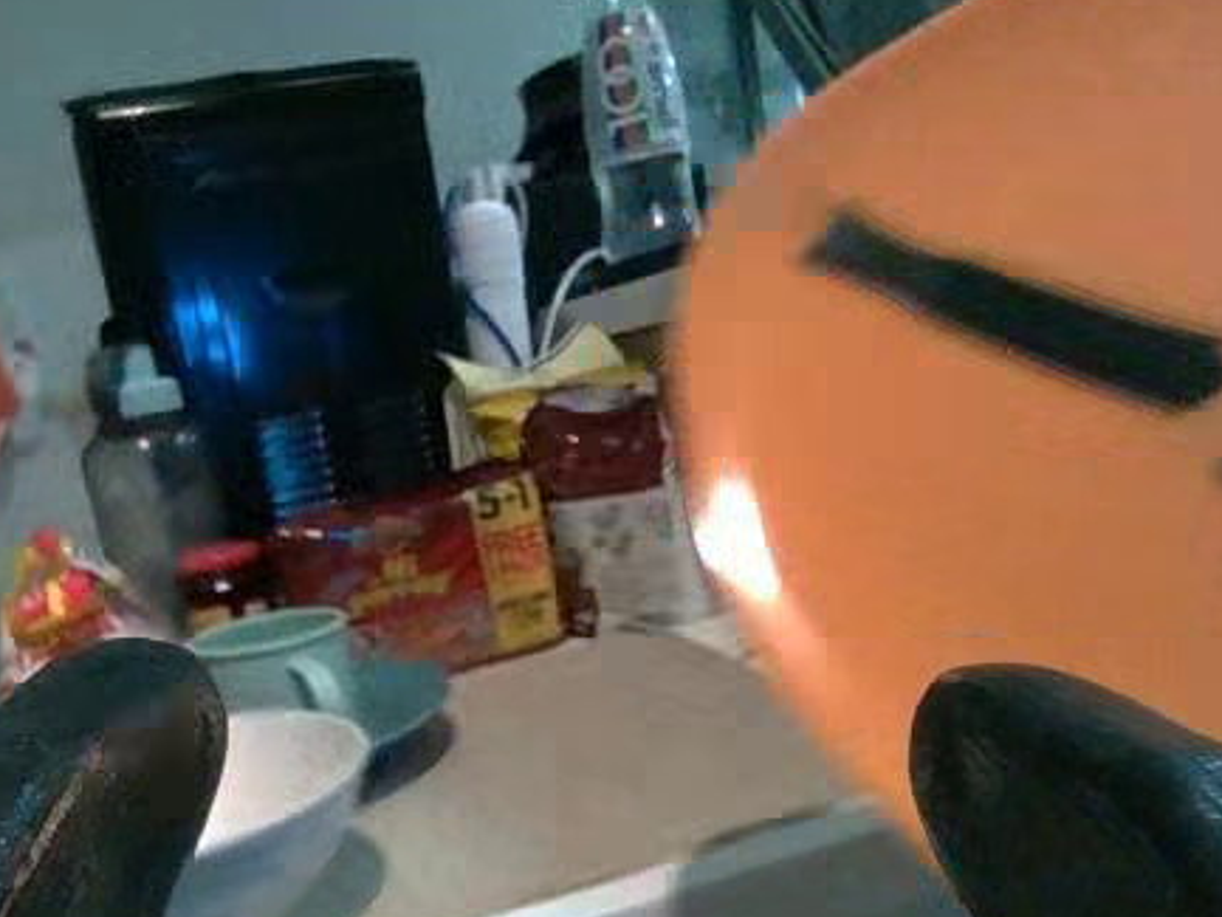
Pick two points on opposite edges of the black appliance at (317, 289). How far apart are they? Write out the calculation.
Real size: about 26.4 cm
Opposite edges: (116, 321), (445, 270)
Size in the image = sqrt((445 - 116)^2 + (321 - 270)^2) = 333 px
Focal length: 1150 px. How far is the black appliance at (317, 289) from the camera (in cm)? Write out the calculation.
Depth = focal length * real size / size in the image = 1150 * 26.4 / 333 = 91.2 cm
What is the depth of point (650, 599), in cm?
77.2
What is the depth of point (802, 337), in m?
0.275
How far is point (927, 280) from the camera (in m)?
0.263
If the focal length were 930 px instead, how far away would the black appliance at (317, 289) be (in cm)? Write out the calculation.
Depth = focal length * real size / size in the image = 930 * 26.4 / 333 = 73.7 cm
